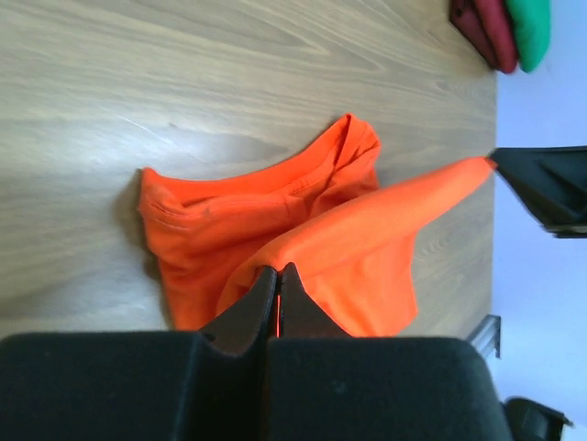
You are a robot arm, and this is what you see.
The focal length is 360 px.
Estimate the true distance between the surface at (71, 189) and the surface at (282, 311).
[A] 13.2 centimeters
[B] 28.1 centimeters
A

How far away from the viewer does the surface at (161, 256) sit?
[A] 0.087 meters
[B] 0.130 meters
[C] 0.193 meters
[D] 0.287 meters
C

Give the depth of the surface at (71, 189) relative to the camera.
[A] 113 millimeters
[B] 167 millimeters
B

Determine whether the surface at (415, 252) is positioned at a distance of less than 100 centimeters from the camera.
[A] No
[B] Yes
B

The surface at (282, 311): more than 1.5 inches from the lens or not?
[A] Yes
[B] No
A

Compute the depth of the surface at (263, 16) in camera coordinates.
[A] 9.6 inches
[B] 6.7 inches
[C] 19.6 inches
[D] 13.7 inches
A

